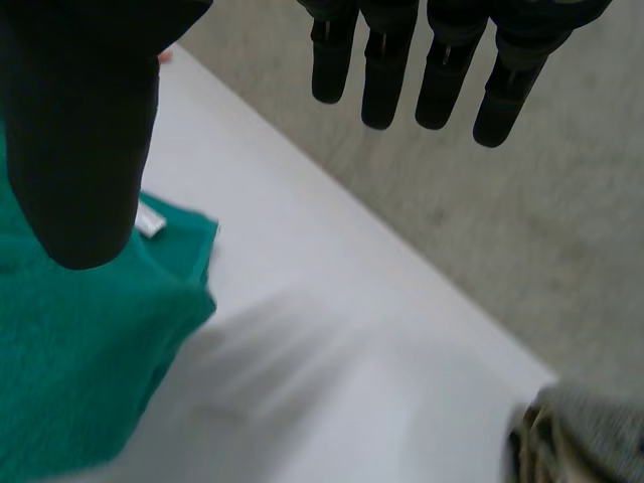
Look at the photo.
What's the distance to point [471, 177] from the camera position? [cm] That's 62.4 centimeters.
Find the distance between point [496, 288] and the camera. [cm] It's roughly 63.3 centimeters from the lens.
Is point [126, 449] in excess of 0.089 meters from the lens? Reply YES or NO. YES
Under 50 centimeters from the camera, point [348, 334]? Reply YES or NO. YES
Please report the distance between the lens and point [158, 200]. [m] 0.331 meters or so.
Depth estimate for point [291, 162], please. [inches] That's 26.0 inches.
